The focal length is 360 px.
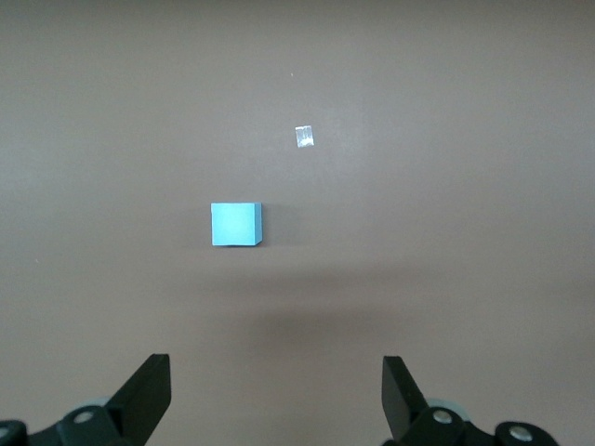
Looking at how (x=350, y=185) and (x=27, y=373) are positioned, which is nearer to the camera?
(x=350, y=185)

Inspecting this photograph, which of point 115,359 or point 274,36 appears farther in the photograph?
point 115,359

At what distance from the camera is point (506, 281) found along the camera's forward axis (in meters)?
0.541

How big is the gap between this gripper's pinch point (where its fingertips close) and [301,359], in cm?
42.8

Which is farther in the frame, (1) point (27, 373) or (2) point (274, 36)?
(1) point (27, 373)

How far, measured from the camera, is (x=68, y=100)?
0.544m

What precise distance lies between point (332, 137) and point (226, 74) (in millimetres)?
182

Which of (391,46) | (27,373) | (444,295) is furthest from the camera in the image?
(27,373)

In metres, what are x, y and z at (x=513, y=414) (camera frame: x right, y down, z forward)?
(0.334, 0.295, 0.560)

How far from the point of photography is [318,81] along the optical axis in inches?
20.59

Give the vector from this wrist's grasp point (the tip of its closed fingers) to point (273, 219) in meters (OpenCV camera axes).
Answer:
(-0.030, -0.073, 0.384)

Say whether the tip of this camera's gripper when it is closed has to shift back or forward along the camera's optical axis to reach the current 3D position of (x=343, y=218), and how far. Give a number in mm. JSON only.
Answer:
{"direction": "forward", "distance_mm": 379}

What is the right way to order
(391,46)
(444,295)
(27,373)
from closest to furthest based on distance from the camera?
(391,46) → (444,295) → (27,373)

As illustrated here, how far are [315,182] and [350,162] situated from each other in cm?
5.9

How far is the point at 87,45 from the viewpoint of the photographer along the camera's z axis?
534 mm

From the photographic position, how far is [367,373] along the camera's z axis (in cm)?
56.2

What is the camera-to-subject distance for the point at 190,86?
53.3 cm

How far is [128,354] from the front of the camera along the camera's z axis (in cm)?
57.9

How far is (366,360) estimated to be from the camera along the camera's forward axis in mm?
562

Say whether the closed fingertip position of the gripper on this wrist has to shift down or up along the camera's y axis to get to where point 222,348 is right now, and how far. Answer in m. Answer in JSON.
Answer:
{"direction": "down", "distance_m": 0.132}

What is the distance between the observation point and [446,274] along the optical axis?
1.786ft

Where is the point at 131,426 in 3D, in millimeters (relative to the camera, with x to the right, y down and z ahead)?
(-55, 66, 117)

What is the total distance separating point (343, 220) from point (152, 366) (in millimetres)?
430

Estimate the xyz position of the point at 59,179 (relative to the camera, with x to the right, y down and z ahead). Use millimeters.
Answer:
(-375, -74, 557)

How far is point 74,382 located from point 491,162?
0.743 metres

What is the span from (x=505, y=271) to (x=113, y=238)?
604 mm

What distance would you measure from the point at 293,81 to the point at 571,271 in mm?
502
